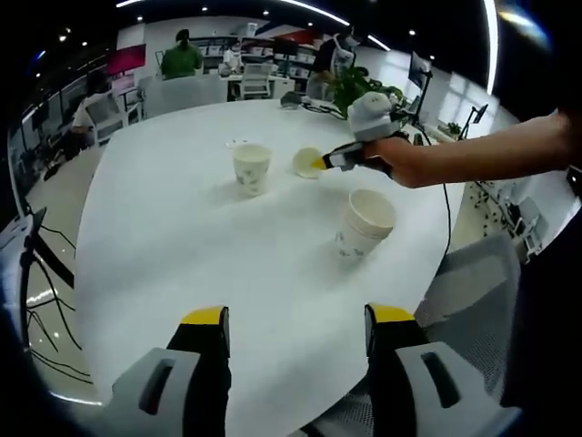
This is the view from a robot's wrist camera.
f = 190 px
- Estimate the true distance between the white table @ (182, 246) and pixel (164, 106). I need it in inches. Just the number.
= 35.5
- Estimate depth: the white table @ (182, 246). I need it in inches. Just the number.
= 10.7
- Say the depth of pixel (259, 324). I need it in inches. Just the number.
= 8.5
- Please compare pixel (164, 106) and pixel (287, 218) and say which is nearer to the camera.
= pixel (287, 218)
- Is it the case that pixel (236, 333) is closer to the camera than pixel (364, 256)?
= yes
